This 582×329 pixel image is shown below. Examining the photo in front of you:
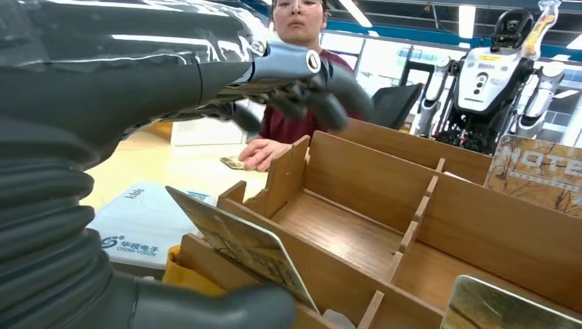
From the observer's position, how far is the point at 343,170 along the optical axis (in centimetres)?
19.9

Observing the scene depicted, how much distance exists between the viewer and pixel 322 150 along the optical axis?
0.672 ft

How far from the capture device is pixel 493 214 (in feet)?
0.49

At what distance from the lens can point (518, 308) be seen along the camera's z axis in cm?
6.9

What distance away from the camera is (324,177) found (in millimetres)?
208
